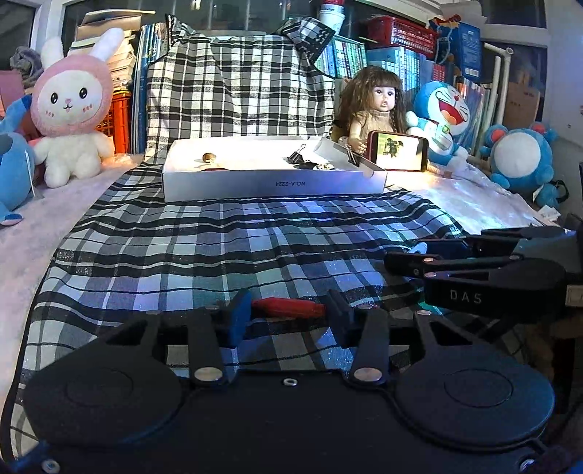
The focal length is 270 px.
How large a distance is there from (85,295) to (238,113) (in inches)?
17.78

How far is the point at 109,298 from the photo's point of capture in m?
0.15

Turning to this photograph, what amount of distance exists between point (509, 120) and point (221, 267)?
0.95m

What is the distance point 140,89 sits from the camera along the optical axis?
1.489 ft

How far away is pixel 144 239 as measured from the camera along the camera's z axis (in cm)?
22.2

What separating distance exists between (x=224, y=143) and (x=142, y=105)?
21.4 centimetres

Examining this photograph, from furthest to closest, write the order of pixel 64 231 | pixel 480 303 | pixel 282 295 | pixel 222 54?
pixel 222 54 > pixel 64 231 > pixel 282 295 > pixel 480 303

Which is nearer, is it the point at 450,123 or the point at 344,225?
the point at 344,225

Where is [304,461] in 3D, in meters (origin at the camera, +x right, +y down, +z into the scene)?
(0.003, 0.041, 0.035)

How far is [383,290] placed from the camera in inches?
7.44

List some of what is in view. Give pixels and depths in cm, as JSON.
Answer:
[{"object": "checked cloth", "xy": [219, 251], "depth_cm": 22.0}, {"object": "shallow white box", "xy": [274, 184], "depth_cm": 32.2}, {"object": "black binder clip", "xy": [296, 155], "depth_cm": 46.8}]

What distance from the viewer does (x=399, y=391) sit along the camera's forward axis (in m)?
0.05

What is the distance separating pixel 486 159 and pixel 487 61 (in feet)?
1.21

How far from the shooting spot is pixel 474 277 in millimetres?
129

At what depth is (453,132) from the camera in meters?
0.59

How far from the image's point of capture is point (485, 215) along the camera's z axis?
35.6cm

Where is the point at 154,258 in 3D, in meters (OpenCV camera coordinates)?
(-0.109, 0.024, 0.200)

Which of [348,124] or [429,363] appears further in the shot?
[348,124]
